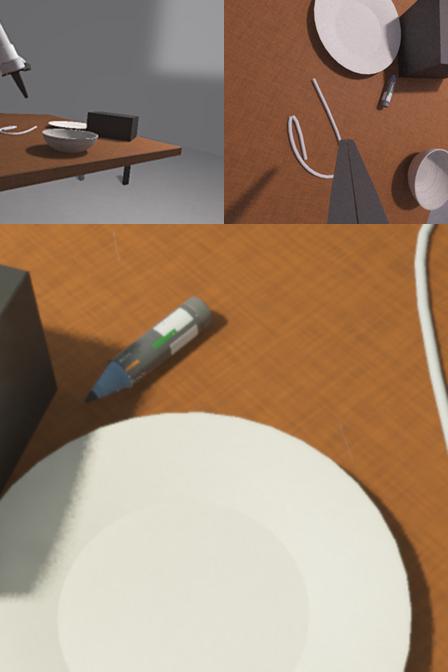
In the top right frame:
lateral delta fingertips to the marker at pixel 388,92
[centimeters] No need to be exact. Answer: right by 11
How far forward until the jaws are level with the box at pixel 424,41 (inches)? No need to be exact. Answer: 7
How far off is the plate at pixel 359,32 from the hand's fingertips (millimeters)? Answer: 244
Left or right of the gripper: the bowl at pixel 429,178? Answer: right
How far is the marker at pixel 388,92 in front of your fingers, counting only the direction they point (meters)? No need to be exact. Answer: 0.16
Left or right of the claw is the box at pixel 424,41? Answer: right
